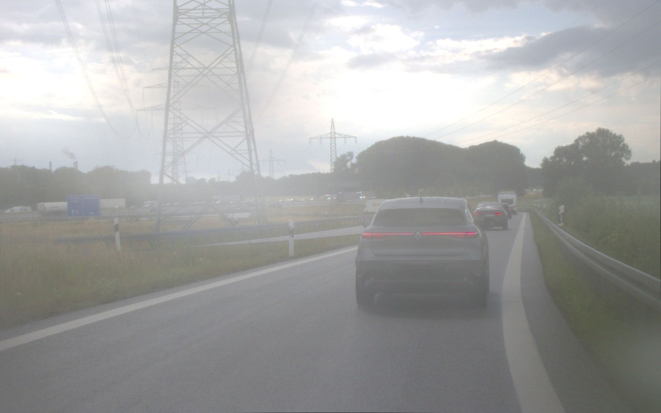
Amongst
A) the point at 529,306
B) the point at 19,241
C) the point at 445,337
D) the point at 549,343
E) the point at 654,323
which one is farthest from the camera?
the point at 19,241

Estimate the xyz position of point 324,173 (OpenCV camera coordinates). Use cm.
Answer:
(-5, -36, 1485)

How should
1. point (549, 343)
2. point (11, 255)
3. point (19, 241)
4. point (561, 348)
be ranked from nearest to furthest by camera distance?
1. point (561, 348)
2. point (549, 343)
3. point (11, 255)
4. point (19, 241)

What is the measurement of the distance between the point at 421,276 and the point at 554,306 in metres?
2.57

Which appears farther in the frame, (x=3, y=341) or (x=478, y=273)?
(x=478, y=273)

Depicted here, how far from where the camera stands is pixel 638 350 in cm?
1028

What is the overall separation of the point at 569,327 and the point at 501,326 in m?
0.96

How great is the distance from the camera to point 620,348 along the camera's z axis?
11.1 m

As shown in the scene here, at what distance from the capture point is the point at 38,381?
9509 millimetres

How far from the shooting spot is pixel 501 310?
14643mm

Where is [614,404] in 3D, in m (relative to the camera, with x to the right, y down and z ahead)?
(2.12, 1.49, 8.75)

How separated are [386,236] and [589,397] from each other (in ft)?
20.0

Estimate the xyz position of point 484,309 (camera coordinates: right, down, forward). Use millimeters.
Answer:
(1943, 1329, 14654)

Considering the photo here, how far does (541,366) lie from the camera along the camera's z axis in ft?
34.9

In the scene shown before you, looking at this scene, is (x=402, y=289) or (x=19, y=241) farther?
(x=19, y=241)

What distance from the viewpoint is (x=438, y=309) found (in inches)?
580

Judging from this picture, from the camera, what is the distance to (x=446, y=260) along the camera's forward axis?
14700mm

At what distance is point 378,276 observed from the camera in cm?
1484

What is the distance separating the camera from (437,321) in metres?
14.7

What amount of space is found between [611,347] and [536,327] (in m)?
2.17

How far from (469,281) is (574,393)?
543 centimetres

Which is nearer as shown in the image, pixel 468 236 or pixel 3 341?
pixel 3 341

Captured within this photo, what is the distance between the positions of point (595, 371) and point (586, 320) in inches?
154
